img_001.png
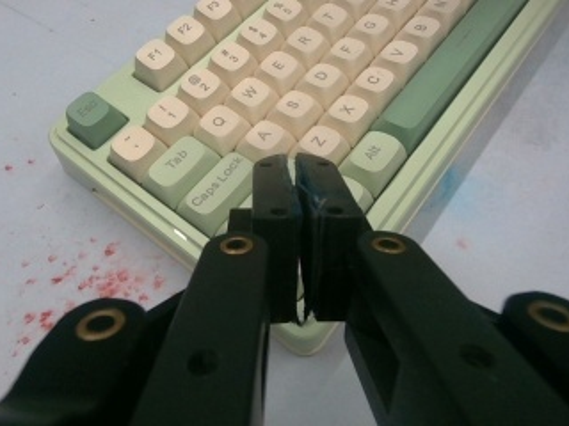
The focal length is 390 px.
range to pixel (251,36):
16.9cm
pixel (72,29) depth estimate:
24.6cm
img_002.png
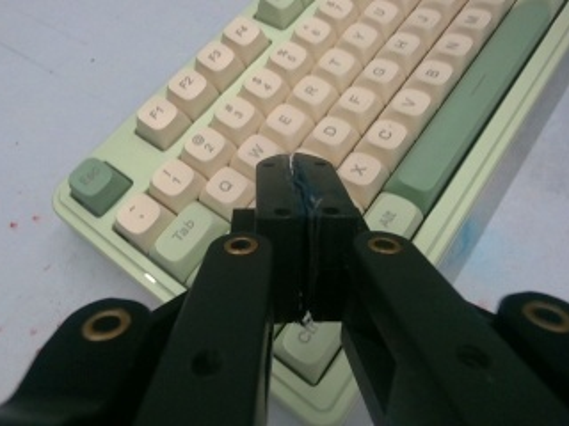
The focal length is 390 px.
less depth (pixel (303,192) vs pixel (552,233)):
pixel (303,192)
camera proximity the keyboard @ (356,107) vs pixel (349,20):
the keyboard @ (356,107)
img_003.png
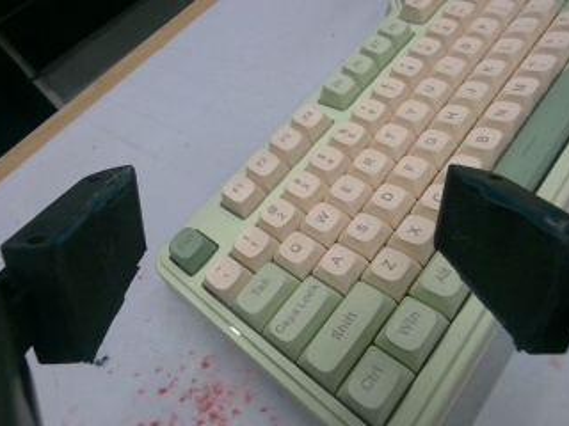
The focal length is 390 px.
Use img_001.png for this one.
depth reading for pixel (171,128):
14.8cm
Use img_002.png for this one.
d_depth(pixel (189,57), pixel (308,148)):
7.9cm
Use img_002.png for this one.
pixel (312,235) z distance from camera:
8.5cm
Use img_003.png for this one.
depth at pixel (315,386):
14.1cm
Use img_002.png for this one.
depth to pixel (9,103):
23.4cm
